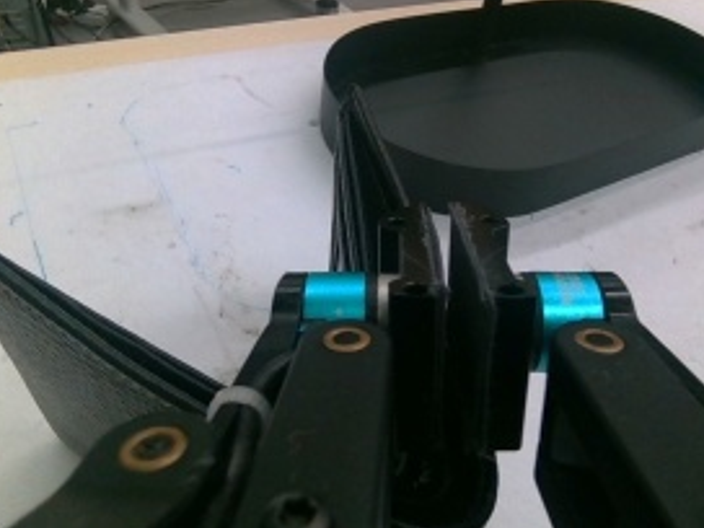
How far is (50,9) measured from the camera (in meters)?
1.623

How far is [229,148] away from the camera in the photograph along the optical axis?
0.289 metres

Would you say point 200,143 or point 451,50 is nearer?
point 200,143

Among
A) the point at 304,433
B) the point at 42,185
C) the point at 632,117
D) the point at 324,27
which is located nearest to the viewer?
the point at 304,433

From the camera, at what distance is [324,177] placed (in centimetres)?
28.0

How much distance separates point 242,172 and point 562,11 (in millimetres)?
282

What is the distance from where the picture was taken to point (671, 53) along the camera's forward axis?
394 millimetres

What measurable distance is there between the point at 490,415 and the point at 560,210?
0.720 feet

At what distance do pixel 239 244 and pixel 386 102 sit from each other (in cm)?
14.2

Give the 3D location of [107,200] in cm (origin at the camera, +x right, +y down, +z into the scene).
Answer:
(-10.8, -2.8, 25.5)

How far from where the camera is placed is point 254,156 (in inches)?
11.27

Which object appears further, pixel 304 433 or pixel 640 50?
pixel 640 50

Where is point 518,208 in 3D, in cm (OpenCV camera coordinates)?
(8.1, -2.7, 26.7)

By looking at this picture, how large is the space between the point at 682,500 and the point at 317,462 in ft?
0.108

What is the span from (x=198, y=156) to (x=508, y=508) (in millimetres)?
210

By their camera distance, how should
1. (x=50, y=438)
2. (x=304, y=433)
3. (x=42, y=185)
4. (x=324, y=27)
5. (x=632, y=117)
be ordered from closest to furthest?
(x=304, y=433), (x=50, y=438), (x=42, y=185), (x=632, y=117), (x=324, y=27)

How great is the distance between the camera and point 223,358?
204 mm

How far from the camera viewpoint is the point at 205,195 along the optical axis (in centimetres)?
26.4

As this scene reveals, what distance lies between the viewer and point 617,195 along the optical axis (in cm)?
29.1

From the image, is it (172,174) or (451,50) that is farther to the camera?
(451,50)

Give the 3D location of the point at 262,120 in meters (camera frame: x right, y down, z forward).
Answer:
(-0.048, -0.079, 0.310)

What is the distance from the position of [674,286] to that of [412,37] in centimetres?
21.6

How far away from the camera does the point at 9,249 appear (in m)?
0.232
